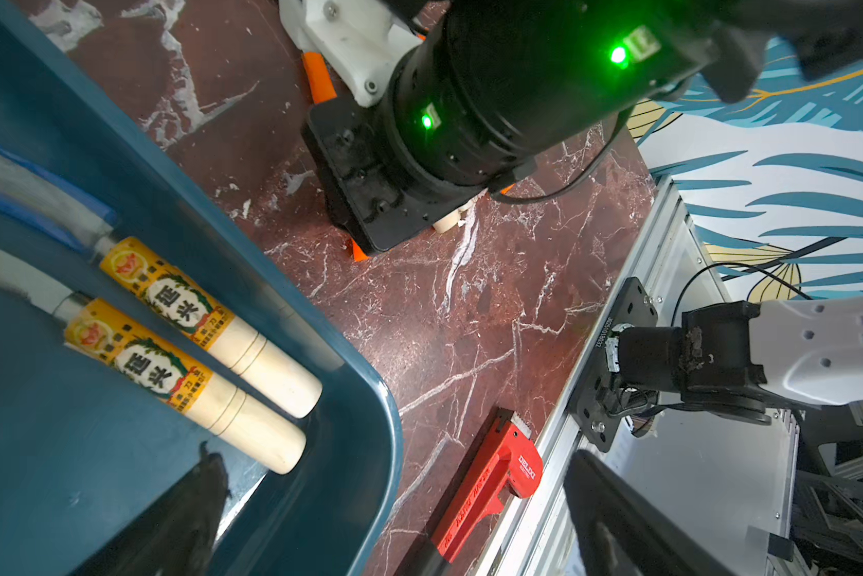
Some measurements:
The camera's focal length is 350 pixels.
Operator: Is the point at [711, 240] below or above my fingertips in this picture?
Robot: above
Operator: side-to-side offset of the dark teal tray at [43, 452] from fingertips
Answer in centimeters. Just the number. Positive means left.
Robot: +16.2
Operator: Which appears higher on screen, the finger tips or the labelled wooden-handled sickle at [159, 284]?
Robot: the labelled wooden-handled sickle at [159, 284]
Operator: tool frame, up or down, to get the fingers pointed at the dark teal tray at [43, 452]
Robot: down
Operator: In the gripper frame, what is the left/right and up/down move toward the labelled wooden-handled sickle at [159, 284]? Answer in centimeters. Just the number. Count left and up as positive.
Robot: [+11.8, +0.4]
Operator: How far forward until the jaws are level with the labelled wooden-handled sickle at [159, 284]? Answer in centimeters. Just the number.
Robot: 8.8
